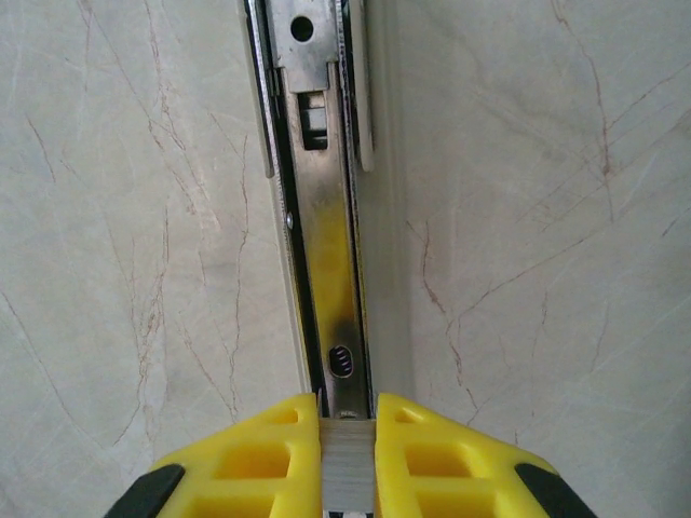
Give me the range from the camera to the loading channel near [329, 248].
88 millimeters.

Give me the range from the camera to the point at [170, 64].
104 millimeters.

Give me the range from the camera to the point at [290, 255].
91 millimeters.

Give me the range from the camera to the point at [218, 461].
66 millimeters.

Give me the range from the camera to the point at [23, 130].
116 millimeters.

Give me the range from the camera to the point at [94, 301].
140 millimeters.

